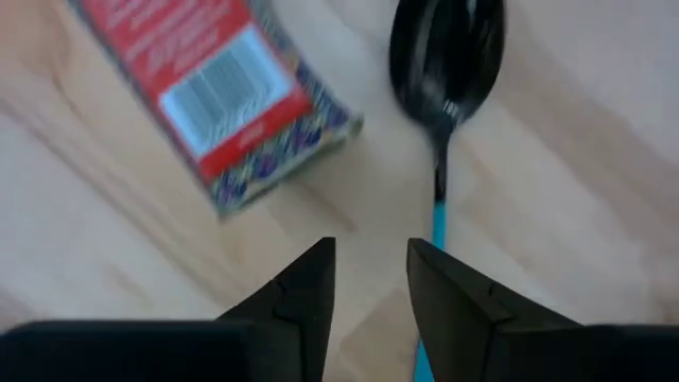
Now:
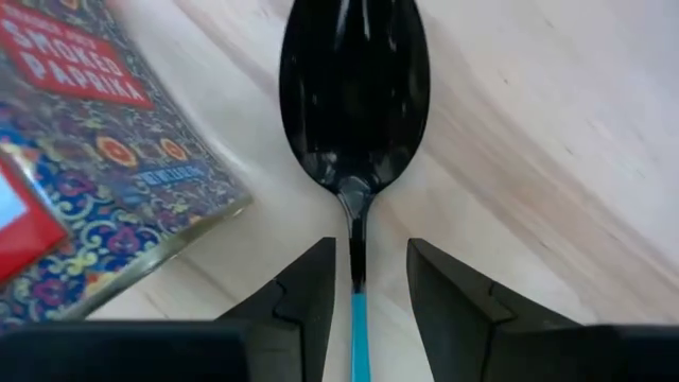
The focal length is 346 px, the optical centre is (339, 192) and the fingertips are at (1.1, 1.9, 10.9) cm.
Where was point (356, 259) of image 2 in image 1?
[440, 179]
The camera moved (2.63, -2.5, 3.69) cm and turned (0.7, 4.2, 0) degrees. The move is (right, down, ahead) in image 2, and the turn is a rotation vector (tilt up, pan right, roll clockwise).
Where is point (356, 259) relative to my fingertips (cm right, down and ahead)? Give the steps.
Same point in image 1: (440, 179)
Lens distortion: small
With the camera's turn undone = (440, 179) rotated by (-0.7, -4.2, 0) degrees = (413, 183)
Disparity in y = 183 - 259 = -76 px
Pixels from centre = 183 - 192 = -9 px
Depth = (focal length * move down - pixels from centre * move ahead) / disparity = (346 * (-2.5) - (-9) * 3.69) / (-76) = (-865 - (-33.21)) / (-76) = -831.79 / (-76) = 10.9 cm
Right of the camera = (x - centre x) * depth / focal length = (356 - 339) * 10.9 / 346 = 0.5 cm
Down from the camera = (y - centre y) * depth / focal length = (259 - 192) * 10.9 / 346 = 2.1 cm
Offset = (right, down, depth) - fingertips = (0.5, 2.1, 10.9) - (1.1, 1.9, 10.9) = (-0.6, 0.2, 0.0) cm
Would the fingertips close on that exact spot? yes
